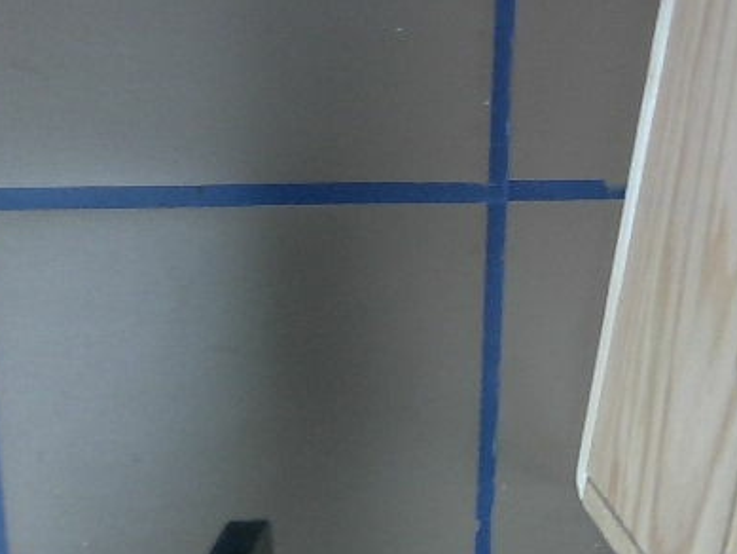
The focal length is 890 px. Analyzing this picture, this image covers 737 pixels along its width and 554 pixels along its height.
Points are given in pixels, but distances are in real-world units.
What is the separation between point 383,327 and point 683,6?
18.9 cm

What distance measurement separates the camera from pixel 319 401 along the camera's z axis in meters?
0.417

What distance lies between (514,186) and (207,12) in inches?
5.86

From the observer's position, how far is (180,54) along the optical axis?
15.13 inches

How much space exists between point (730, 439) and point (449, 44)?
8.07 inches

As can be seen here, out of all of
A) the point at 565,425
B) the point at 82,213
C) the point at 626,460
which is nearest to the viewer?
the point at 626,460

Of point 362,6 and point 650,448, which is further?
point 362,6

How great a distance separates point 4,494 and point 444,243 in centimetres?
23.0

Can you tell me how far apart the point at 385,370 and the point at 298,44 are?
14.9 cm

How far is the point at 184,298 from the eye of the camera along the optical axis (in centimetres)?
40.5

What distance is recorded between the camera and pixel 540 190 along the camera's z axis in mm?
401

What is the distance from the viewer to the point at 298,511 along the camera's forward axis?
42.7 centimetres

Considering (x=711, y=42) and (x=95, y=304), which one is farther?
(x=95, y=304)

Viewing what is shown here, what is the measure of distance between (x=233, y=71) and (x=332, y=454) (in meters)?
0.178

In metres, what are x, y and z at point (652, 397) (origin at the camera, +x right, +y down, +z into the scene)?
(0.114, 0.048, 0.345)

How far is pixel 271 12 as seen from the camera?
38.2 centimetres

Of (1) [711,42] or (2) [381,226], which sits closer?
(1) [711,42]

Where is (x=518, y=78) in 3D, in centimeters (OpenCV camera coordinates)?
(6.6, -8.7, 39.1)

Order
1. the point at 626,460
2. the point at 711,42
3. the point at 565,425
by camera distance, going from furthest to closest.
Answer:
1. the point at 565,425
2. the point at 626,460
3. the point at 711,42

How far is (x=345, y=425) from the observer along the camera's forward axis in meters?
0.420

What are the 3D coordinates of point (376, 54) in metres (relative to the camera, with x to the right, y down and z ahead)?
(0.004, -0.095, 0.387)

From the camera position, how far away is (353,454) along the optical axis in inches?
16.65

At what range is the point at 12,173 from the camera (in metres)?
0.391
